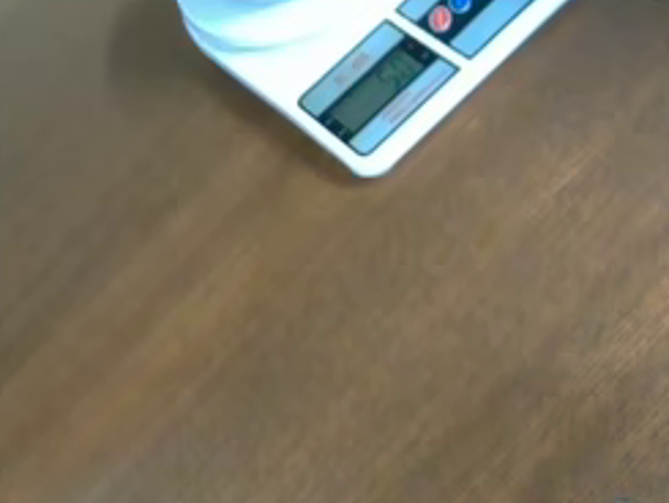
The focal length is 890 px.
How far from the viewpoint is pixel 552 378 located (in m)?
0.392

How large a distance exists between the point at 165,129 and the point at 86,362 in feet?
0.507

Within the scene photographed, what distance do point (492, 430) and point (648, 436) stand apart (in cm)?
5.8

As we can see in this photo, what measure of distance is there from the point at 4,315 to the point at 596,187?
0.330 m

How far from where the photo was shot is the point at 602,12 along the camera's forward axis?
1.555ft

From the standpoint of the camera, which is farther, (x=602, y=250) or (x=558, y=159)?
(x=558, y=159)

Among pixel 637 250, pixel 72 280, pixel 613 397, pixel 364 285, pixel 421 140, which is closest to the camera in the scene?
pixel 613 397

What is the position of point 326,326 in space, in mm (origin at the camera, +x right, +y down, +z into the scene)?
(-6, 36, 437)

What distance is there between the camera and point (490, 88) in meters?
0.474

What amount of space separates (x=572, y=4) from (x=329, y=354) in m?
0.223

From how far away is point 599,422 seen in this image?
378 mm

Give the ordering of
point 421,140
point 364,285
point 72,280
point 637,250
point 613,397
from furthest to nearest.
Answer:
point 72,280 → point 421,140 → point 364,285 → point 637,250 → point 613,397

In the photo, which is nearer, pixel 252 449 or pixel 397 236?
pixel 252 449

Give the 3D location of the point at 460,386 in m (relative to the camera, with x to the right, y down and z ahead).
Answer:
(0.052, 0.059, 0.402)

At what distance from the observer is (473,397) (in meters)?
0.397

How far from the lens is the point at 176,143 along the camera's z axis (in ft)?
1.736

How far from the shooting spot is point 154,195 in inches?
20.27

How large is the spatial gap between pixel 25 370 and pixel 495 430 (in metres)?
0.257

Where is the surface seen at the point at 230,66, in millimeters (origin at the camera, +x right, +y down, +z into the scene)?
(-61, -107, 510)

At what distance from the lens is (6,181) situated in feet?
1.849

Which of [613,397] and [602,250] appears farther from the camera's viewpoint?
[602,250]

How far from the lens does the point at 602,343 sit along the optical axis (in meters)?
0.393

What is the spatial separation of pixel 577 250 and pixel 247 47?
21.3 centimetres
